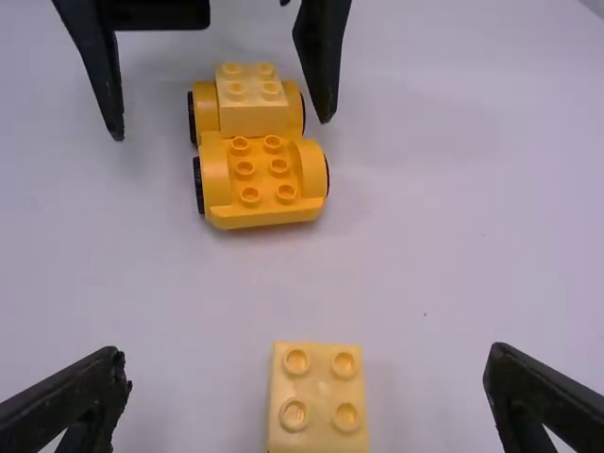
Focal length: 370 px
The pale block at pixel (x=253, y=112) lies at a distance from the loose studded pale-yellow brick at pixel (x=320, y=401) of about 12.7 cm.
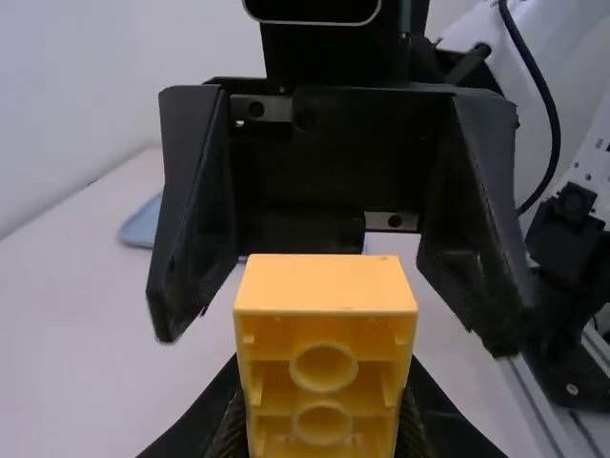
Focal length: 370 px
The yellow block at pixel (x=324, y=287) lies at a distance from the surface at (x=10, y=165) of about 66.2 cm.
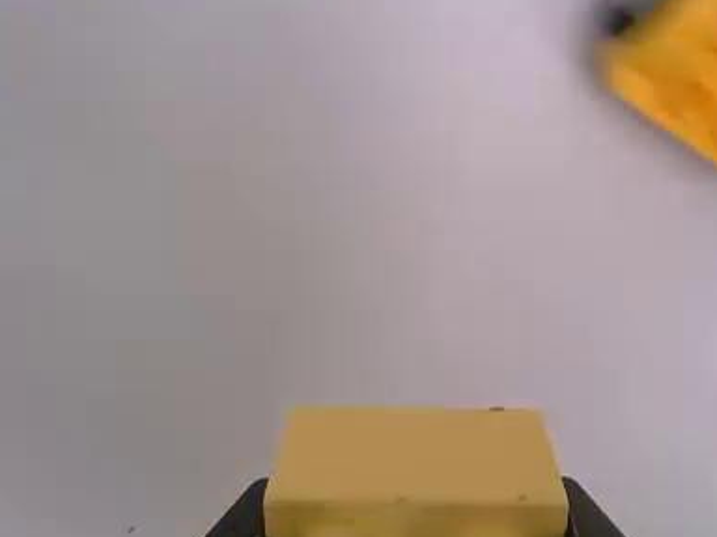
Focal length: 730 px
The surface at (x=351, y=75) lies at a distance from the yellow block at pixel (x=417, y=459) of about 11.2 cm.
